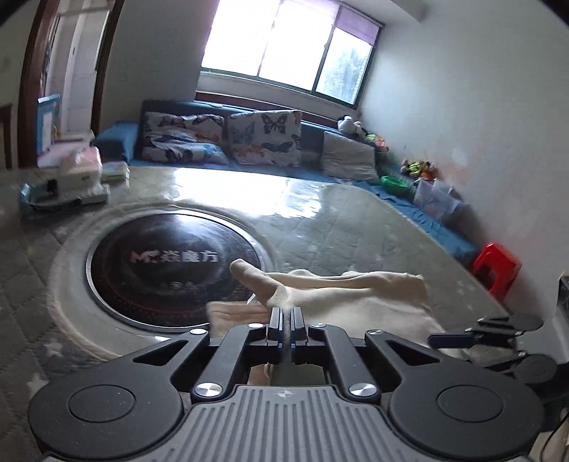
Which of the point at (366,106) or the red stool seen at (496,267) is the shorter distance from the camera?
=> the red stool seen at (496,267)
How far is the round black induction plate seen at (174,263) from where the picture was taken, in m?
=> 0.31 m
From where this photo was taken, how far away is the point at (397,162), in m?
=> 2.50 m
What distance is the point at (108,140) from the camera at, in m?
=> 1.06 m
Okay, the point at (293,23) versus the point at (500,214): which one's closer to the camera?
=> the point at (500,214)
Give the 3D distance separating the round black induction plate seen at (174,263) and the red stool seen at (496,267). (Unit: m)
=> 1.95 m
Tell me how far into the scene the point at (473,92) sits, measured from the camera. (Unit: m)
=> 1.63 m
